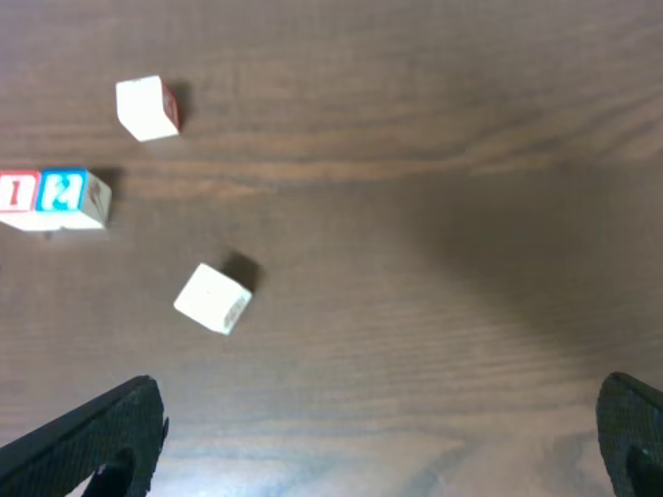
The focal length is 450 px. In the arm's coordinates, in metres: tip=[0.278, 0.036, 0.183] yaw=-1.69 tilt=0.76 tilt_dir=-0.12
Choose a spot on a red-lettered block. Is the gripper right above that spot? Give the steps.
Red-lettered block: pixel (10, 207)
Spot straight below the gripper: (375, 404)
Error right in the image ≈ -0.232 m
Error up in the image ≈ 0.116 m
Image right, in the arm's axes = (cos(yaw), sin(yaw)) = (cos(-1.69), sin(-1.69)) = (-0.119, -0.993)
Image up, in the arm's axes = (-sin(yaw), cos(yaw)) = (0.993, -0.119)
Move = error right × image right + error up × image up = -0.232 × (-0.119, -0.993) + 0.116 × (0.993, -0.119) = (0.143, 0.217) m
Goal = tip + move = (0.278, 0.036) + (0.143, 0.217) = (0.421, 0.253) m
Length of the move = √(0.143² + 0.217²) = 0.260 m
Lined up (within 0.02 m)? 0.260 ≥ 0.02, so no
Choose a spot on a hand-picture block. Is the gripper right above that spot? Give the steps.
Hand-picture block: pixel (53, 199)
Spot straight below the gripper: (375, 404)
Error right in the image ≈ -0.206 m
Error up in the image ≈ 0.122 m
Image right, in the arm's axes = (cos(yaw), sin(yaw)) = (cos(-1.69), sin(-1.69)) = (-0.119, -0.993)
Image up, in the arm's axes = (-sin(yaw), cos(yaw)) = (0.993, -0.119)
Move = error right × image right + error up × image up = -0.206 × (-0.119, -0.993) + 0.122 × (0.993, -0.119) = (0.146, 0.190) m
Goal = tip + move = (0.278, 0.036) + (0.146, 0.190) = (0.424, 0.226) m
Length of the move = √(0.146² + 0.190²) = 0.240 m
Lined up (within 0.02 m)? 0.240 ≥ 0.02, so no
